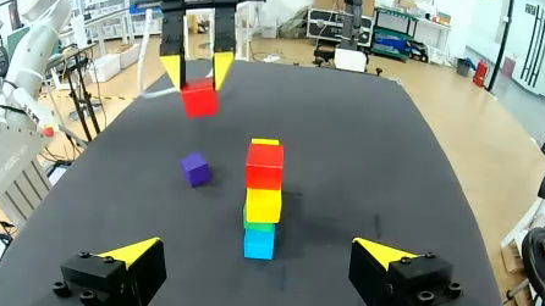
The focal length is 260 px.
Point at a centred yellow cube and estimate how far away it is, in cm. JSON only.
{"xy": [263, 202], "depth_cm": 22.6}
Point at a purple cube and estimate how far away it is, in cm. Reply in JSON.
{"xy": [194, 167], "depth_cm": 33.4}
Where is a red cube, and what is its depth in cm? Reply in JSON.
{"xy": [201, 96], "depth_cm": 23.0}
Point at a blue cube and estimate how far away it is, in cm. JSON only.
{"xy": [260, 243], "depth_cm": 25.5}
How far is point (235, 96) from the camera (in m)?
0.552
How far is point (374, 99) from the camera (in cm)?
57.8
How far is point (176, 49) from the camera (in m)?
0.220
